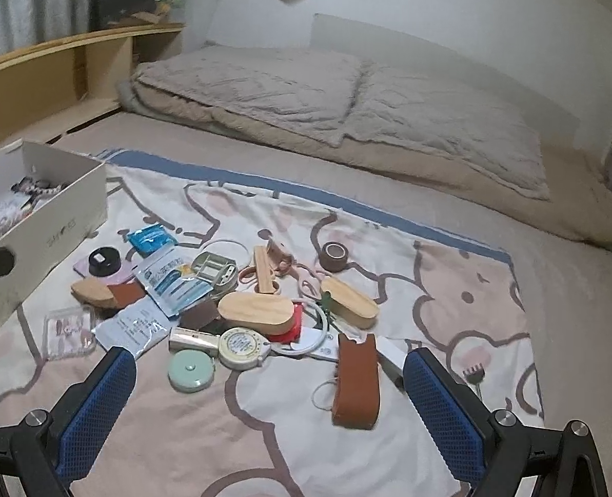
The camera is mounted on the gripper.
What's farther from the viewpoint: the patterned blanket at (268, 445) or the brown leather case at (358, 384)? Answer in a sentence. When the patterned blanket at (268, 445) and the brown leather case at (358, 384) are compared by camera distance, the farther is the brown leather case.
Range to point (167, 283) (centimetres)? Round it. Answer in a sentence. Point (167, 283) sits 37 centimetres from the camera.
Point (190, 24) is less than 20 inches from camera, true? no
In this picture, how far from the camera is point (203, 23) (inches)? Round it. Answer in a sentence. The estimated depth of point (203, 23) from the camera is 40 inches.
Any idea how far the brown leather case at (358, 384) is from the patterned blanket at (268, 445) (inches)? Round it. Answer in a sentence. A string stretched from the brown leather case at (358, 384) to the patterned blanket at (268, 445) would measure 4 inches.
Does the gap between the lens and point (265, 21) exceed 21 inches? yes
